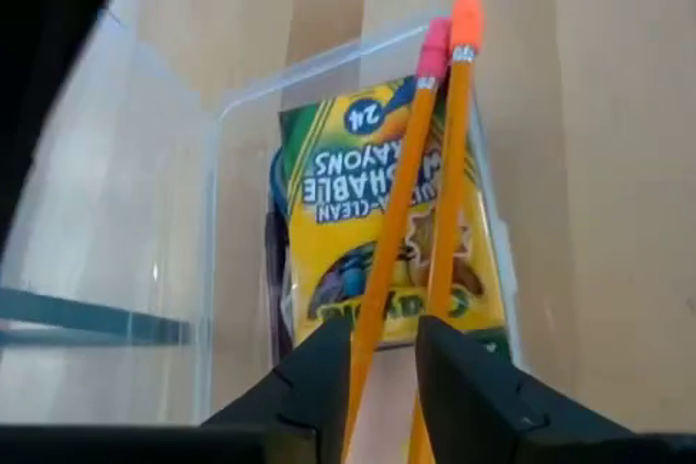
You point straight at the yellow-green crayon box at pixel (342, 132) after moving 0.4 in left and 1.6 in up.
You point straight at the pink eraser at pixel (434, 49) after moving 0.9 in right and 2.7 in up.
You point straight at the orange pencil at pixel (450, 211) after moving 0.9 in right and 0.8 in up.
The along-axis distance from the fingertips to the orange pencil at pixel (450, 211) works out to 1.8 in.
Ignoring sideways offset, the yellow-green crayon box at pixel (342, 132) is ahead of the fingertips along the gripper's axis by 3.5 in.
